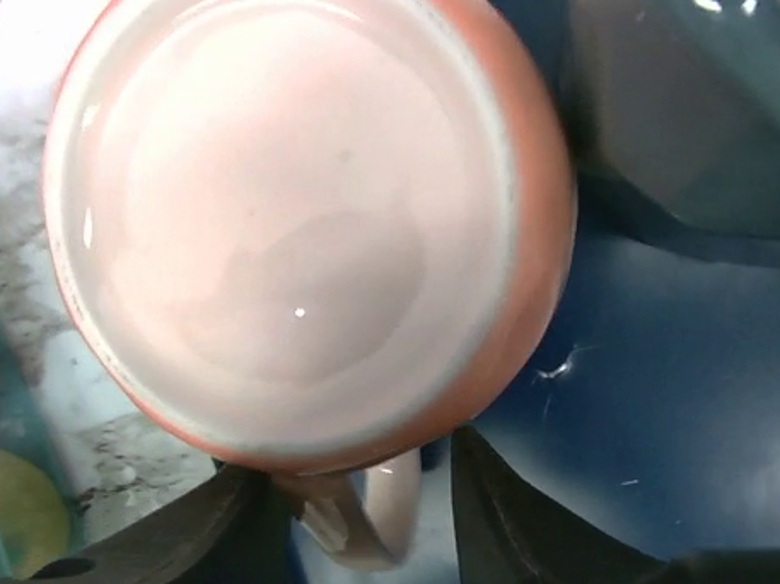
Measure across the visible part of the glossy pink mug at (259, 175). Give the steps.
Actual size ≈ 7.4 cm
Opposite edges: (75, 52), (528, 354)
Size in the image = √((528 − 75)² + (354 − 52)²) = 544 px
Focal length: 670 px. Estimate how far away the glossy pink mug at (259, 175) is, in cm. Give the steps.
Distance from the camera = focal length × actual size / size in the image = 670 × 7.4 / 544 = 9.1 cm
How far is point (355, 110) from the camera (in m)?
0.087
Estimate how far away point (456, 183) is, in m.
0.090
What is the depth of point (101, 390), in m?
0.214
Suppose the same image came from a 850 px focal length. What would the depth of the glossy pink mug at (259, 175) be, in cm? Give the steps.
Distance from the camera = focal length × actual size / size in the image = 850 × 7.4 / 544 = 11.6 cm
